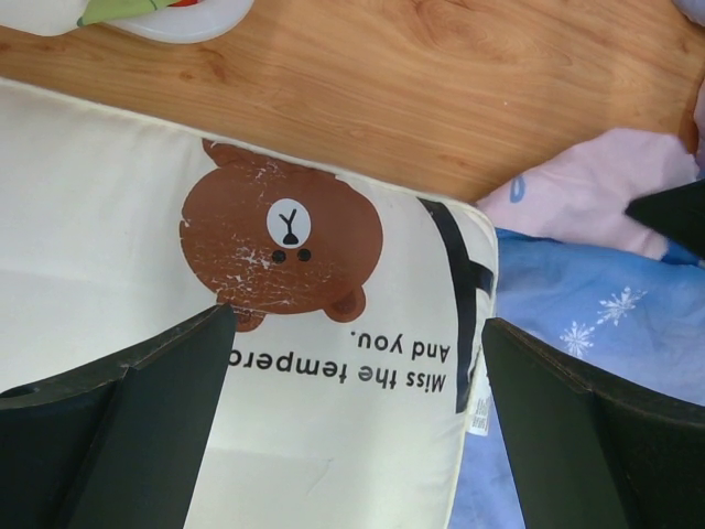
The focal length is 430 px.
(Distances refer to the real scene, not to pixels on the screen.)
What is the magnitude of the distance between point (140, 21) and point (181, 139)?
5.2cm

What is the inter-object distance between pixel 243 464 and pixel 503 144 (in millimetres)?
298

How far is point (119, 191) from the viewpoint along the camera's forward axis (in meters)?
0.188

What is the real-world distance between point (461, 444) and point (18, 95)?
289 millimetres

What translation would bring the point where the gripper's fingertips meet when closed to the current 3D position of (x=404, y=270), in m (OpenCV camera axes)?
(0.025, -0.017, 0.078)

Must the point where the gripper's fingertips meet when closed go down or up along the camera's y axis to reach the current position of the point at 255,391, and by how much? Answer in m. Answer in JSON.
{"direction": "down", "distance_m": 0.039}

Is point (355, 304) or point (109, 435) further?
point (355, 304)

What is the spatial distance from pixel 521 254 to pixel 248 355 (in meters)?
0.224

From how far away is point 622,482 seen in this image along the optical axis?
70mm

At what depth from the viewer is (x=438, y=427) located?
0.239m

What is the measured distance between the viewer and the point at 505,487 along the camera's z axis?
356 mm

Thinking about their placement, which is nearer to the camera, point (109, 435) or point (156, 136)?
point (109, 435)

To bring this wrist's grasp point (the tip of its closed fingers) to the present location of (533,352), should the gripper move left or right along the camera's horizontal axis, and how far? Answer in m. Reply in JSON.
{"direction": "right", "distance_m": 0.045}

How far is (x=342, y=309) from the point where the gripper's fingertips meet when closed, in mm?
63

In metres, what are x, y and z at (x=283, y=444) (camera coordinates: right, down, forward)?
(-0.036, 0.084, 0.204)

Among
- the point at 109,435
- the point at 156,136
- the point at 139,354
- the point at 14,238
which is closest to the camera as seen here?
the point at 109,435

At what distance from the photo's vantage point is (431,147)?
0.329 meters

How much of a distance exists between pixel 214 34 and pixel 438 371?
0.193 m

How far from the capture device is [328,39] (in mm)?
300

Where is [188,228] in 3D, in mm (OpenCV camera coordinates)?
(-77, -18, 194)

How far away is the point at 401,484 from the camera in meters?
0.228

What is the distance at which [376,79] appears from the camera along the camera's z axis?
1.025 ft

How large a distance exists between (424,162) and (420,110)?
0.039 metres

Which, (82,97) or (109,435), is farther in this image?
(82,97)

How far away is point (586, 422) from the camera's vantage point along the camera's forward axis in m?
0.081

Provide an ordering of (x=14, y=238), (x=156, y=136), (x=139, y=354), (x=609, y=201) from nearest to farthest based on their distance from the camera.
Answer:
1. (x=139, y=354)
2. (x=14, y=238)
3. (x=156, y=136)
4. (x=609, y=201)

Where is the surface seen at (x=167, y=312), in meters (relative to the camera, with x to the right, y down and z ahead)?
(-0.084, 0.019, 0.188)
